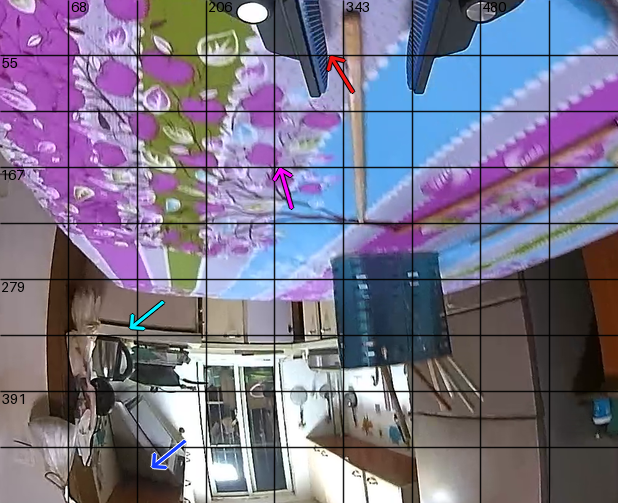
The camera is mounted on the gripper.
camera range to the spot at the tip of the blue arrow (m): 1.786
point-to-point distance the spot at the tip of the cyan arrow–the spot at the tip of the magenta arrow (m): 1.469
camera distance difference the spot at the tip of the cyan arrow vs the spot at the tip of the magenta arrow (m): 1.215
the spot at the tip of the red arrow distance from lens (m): 0.141
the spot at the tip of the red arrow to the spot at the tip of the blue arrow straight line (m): 2.310
